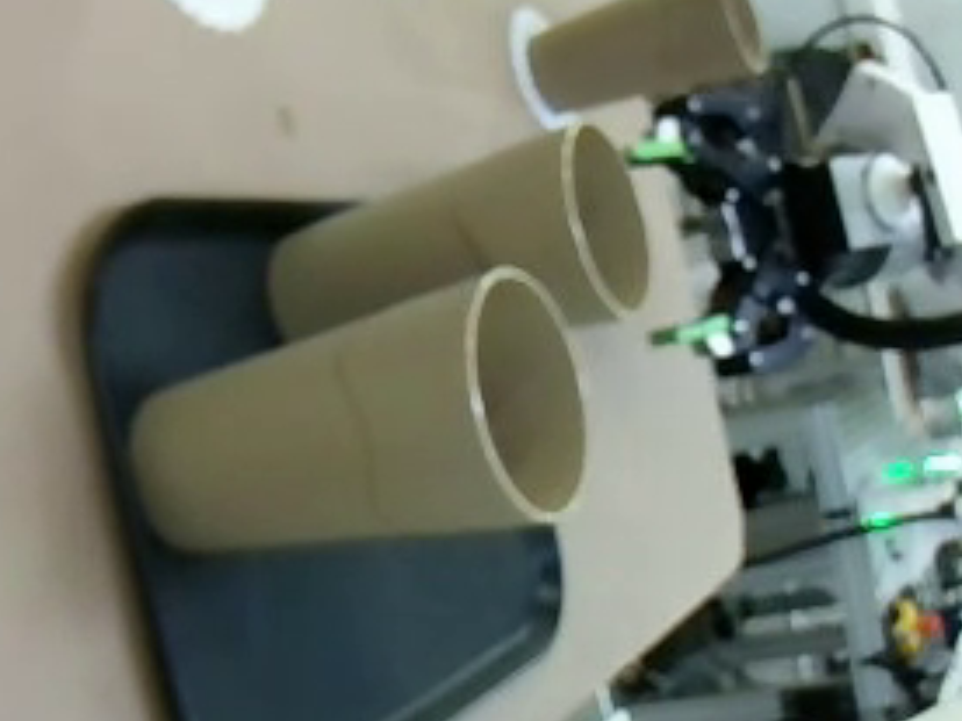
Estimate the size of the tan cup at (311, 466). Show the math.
Physical size: about 16.8 cm
Opposite edges: (150, 520), (576, 378)
Size in pixels = sqrt((576 - 150)^2 + (520 - 378)^2) = 449 px
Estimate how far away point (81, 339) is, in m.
0.46
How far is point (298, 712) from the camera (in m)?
0.53
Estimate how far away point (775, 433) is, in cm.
261.8
